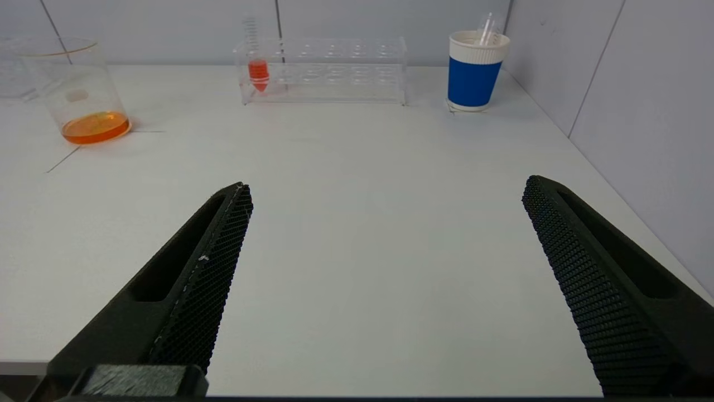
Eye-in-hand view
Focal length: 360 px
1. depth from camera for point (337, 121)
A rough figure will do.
About 19 inches from the camera.
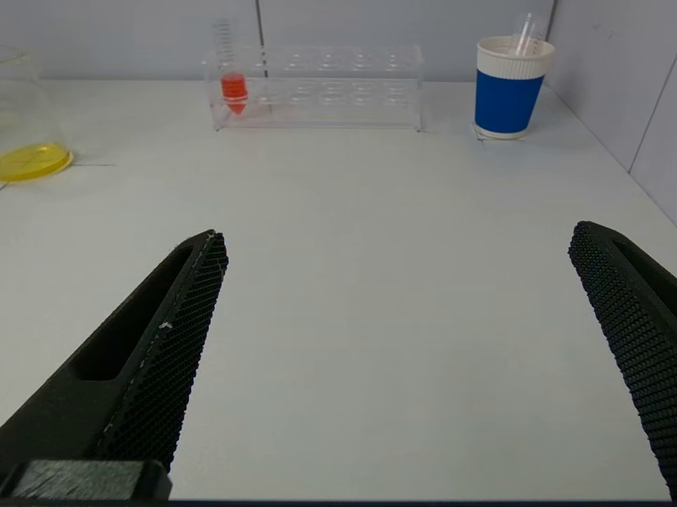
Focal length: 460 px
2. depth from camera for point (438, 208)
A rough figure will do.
About 16 inches from the camera.
